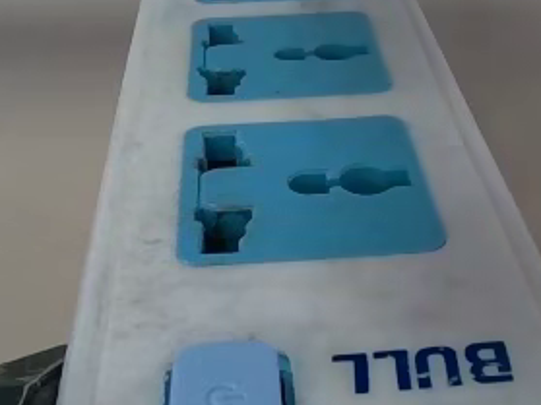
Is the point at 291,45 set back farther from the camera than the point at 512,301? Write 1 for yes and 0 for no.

1

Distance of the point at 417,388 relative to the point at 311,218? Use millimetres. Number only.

30

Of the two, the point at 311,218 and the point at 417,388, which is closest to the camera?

point at 417,388

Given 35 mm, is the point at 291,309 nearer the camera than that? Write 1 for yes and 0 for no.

0

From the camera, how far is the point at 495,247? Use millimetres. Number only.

89

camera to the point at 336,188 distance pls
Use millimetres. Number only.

101

